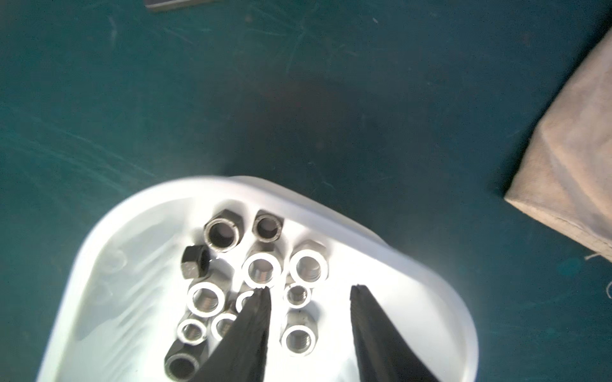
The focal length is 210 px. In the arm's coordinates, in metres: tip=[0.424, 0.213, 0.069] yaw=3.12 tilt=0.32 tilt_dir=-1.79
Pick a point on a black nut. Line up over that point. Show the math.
Black nut: at (196, 253)
Going straight down, the gripper lands at: (307, 260)
Error right in the picture ≈ -0.067 m
Error up in the picture ≈ 0.009 m
Picture right, in the arm's axes = (cos(yaw), sin(yaw)) = (cos(3.12), sin(3.12)) = (-1.000, 0.022)
Picture up, in the arm's axes = (-sin(yaw), cos(yaw)) = (-0.022, -1.000)
Move = error right * picture right + error up * picture up = -0.067 * (-1.000, 0.022) + 0.009 * (-0.022, -1.000) = (0.067, -0.010) m
Goal = tip + move = (0.424, 0.213) + (0.067, -0.010) = (0.491, 0.203) m
Distance to move = sqrt(0.067^2 + (-0.010)^2) = 0.068 m
Lined up already (within 0.02 m)? 0.068 >= 0.02, so no
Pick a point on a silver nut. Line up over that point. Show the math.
Silver nut: at (224, 228)
Going straight down, the gripper lands at: (307, 260)
Error right in the picture ≈ -0.053 m
Error up in the picture ≈ 0.020 m
Picture right, in the arm's axes = (cos(yaw), sin(yaw)) = (cos(3.12), sin(3.12)) = (-1.000, 0.022)
Picture up, in the arm's axes = (-sin(yaw), cos(yaw)) = (-0.022, -1.000)
Move = error right * picture right + error up * picture up = -0.053 * (-1.000, 0.022) + 0.020 * (-0.022, -1.000) = (0.053, -0.021) m
Goal = tip + move = (0.424, 0.213) + (0.053, -0.021) = (0.477, 0.192) m
Distance to move = sqrt(0.053^2 + (-0.021)^2) = 0.057 m
Lined up already (within 0.02 m)? 0.057 >= 0.02, so no
